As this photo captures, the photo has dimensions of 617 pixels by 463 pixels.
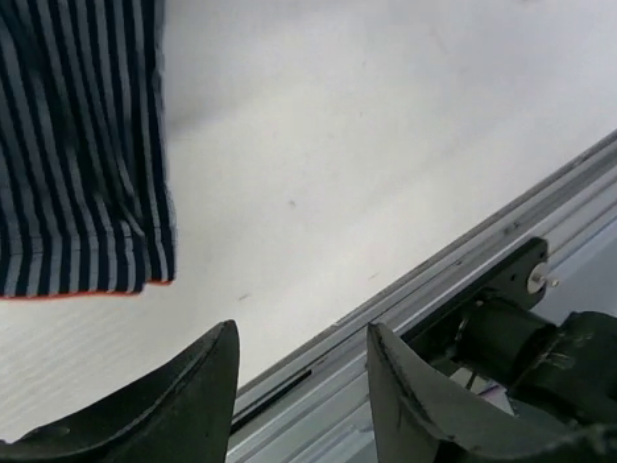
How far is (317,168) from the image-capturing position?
0.939 feet

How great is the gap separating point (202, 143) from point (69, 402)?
5.48 inches

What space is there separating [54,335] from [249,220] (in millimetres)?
106

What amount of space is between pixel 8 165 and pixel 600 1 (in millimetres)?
406

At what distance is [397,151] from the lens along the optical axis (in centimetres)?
31.6

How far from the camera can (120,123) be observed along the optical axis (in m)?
0.207

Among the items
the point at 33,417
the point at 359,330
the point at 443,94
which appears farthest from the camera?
the point at 359,330

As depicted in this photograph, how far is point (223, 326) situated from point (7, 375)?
146mm

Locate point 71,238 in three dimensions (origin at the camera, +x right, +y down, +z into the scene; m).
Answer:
(-0.091, 0.003, 0.201)

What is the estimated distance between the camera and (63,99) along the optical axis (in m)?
0.194

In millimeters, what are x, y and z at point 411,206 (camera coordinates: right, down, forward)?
(68, -16, 339)

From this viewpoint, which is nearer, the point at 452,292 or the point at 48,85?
the point at 48,85

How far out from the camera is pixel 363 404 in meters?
0.382

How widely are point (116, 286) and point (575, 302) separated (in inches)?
19.28

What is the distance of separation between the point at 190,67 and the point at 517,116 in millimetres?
247

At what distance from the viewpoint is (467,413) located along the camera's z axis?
79 mm

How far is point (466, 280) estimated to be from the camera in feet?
1.321

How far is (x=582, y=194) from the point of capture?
1.542ft

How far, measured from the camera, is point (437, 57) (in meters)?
0.311

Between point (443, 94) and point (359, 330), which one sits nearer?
point (443, 94)

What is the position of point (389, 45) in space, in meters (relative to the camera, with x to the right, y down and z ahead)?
(0.044, -0.100, 0.288)

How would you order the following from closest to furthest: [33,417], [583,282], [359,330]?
[33,417] < [359,330] < [583,282]

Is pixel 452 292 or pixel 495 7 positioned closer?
pixel 495 7
